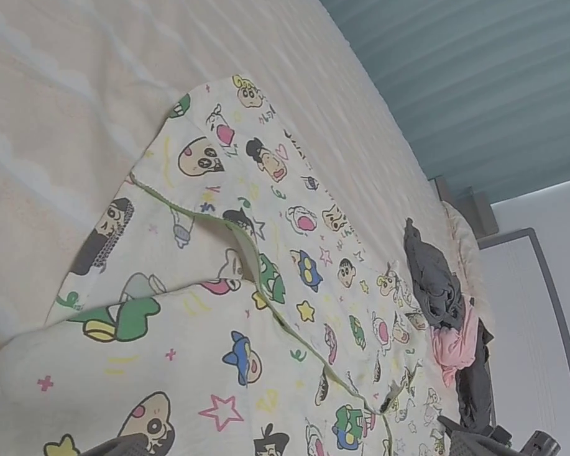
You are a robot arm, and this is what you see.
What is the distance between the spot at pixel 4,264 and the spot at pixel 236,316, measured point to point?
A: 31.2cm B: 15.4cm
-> B: 15.4cm
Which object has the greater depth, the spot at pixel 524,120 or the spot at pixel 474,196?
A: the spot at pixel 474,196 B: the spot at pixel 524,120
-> A: the spot at pixel 474,196
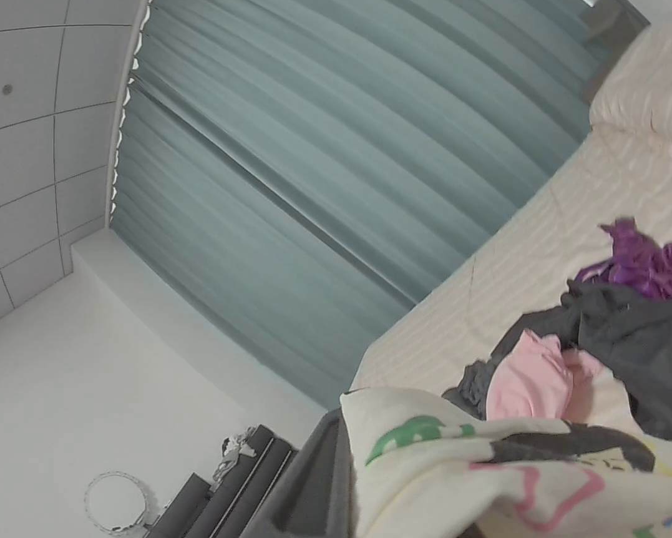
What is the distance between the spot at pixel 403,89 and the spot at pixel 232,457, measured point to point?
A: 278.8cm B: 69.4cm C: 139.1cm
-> A: 278.8cm
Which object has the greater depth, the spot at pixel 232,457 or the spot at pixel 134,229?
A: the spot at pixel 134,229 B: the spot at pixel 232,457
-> A: the spot at pixel 134,229
